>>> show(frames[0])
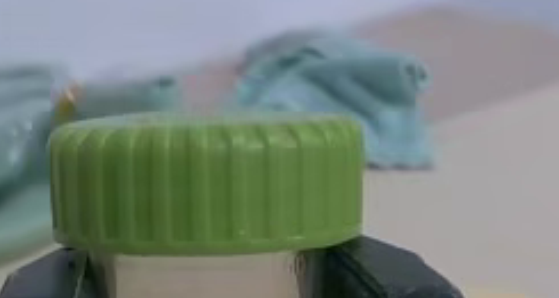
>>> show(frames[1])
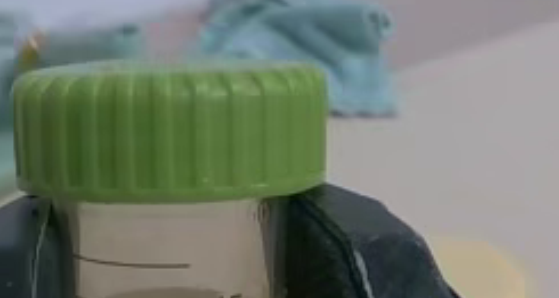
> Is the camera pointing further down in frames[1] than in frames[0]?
yes
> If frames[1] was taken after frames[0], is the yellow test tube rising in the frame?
yes
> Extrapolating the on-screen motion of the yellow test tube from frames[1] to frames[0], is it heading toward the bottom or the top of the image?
the bottom
